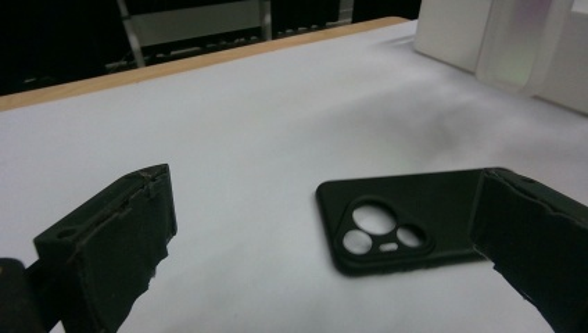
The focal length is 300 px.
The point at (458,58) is 0.016 m above the work surface.
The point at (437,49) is 0.018 m above the work surface.
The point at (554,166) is 0.000 m above the work surface.
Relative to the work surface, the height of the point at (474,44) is 0.039 m.
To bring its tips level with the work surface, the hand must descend 0.087 m.
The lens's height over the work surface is 0.166 m.
